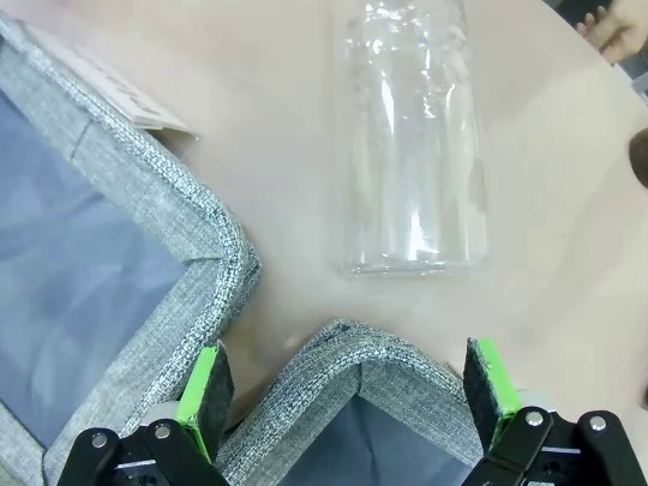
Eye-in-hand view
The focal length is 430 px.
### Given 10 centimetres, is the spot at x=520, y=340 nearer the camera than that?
no

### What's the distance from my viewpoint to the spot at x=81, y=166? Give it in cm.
Its depth is about 24 centimetres.

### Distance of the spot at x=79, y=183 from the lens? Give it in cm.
The camera is 24 centimetres from the spot at x=79, y=183.

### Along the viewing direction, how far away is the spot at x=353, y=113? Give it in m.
About 0.27 metres.

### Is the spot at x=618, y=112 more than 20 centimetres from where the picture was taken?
yes

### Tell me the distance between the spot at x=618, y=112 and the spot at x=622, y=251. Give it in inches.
My estimate is 5 inches.

